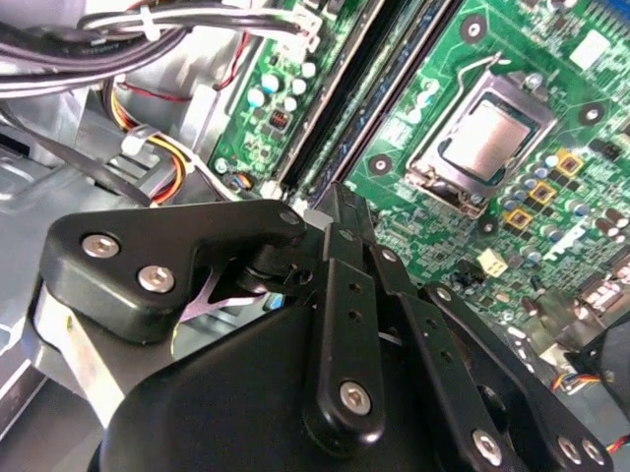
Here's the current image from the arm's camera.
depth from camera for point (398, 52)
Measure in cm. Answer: ~17.8 cm
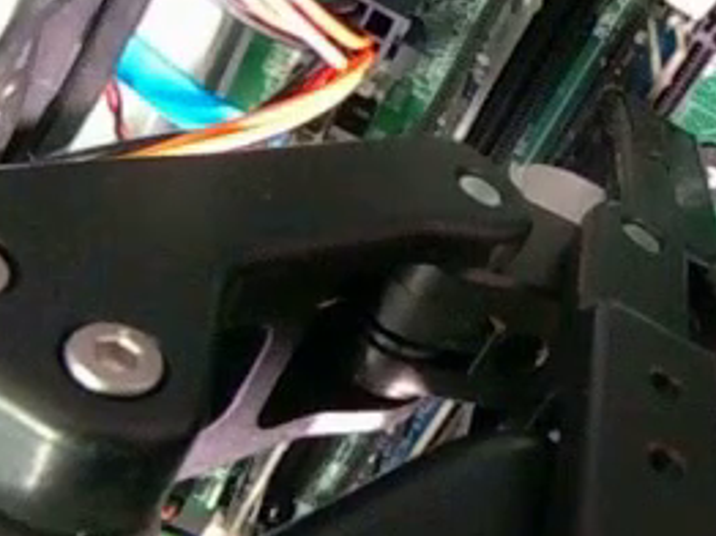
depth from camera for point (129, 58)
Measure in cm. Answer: ~14.9 cm
